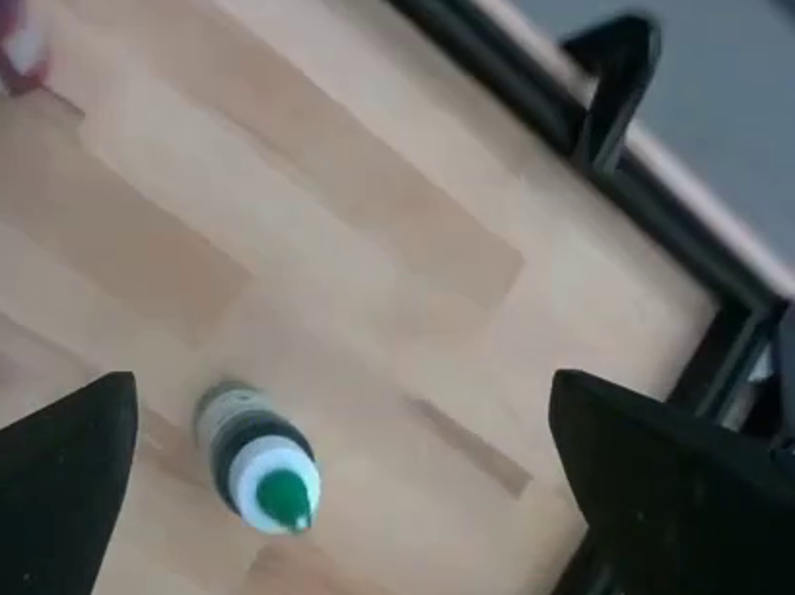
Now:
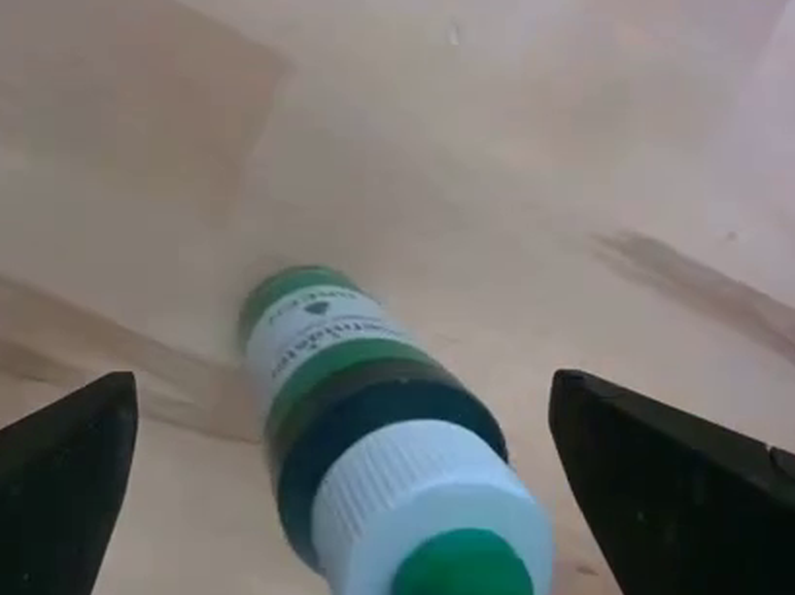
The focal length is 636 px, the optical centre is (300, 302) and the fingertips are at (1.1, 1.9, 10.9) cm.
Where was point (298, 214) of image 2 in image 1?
[242, 352]
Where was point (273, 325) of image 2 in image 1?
[222, 406]
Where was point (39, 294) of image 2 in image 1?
[90, 369]
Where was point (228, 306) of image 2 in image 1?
[192, 397]
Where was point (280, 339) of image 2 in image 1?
[219, 411]
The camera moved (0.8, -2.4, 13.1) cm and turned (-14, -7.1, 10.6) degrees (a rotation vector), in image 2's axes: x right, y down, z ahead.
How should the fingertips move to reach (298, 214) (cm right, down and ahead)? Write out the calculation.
Same point in image 1: (242, 352)
Lens distortion: small
Without the rotation = (242, 352) rotated by (14, 7.1, -10.6) degrees = (316, 199)
Disparity in x = 316 − 298 = 18 px
Pixels from centre = 316 − 300 = 16 px
Depth = (focal length × move right − pixels from centre × move ahead) ÷ disparity = (636 × 0.8 − 16 × 13.1) ÷ 18 = (508.8 − 209.6) ÷ 18 = 299.2 ÷ 18 = 16.6 cm
Right of the camera = (x − centre x) × depth ÷ focal length = (298 − 300) × 16.6 ÷ 636 = -0.1 cm
Down from the camera = (y − centre y) × depth ÷ focal length = (214 − 302) × 16.6 ÷ 636 = -2.3 cm
From the fingertips = (right, down, depth) − fingertips = (-0.1, -2.3, 16.6) − (1.1, 1.9, 10.9) = (-1.2, -4.2, 5.7) cm
Would the fingertips close on that exact spot? no
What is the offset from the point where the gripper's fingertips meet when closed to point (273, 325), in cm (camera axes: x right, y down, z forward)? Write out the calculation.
Same point in image 1: (222, 406)
Lens distortion: small
Without the rotation = (222, 406) rotated by (14, 7.1, -10.6) degrees = (307, 255)
Disparity in y = 255 − 325 = -70 px
Pixels from centre = 255 − 302 = -47 px
Depth = (focal length × move down − pixels from centre × move ahead) ÷ disparity = (636 × (-2.4) − (-47) × 13.1) ÷ (-70) = (-1526.4 − (-615.7)) ÷ (-70) = -910.7 ÷ (-70) = 13.0 cm
Right of the camera = (x − centre x) × depth ÷ focal length = (273 − 300) × 13.0 ÷ 636 = -0.6 cm
Down from the camera = (y − centre y) × depth ÷ focal length = (325 − 302) × 13.0 ÷ 636 = 0.5 cm
From the fingertips = (right, down, depth) − fingertips = (-0.6, 0.5, 13.0) − (1.1, 1.9, 10.9) = (-1.7, -1.4, 2.1) cm
Would the fingertips close on that exact spot? no
